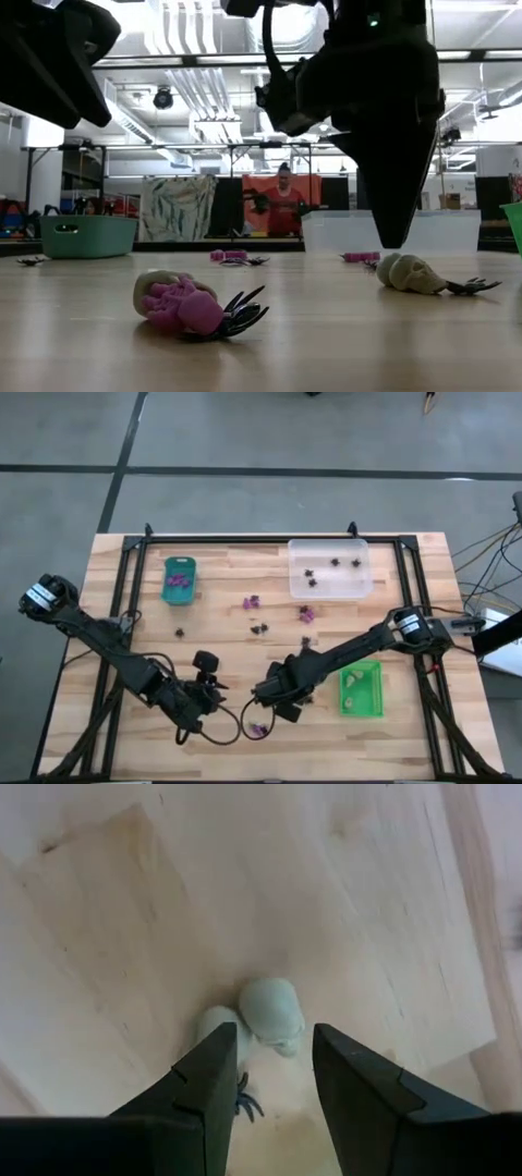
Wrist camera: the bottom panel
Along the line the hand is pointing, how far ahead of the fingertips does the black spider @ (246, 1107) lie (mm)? 24 mm
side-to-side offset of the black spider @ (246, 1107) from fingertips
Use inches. left by 0.5 in
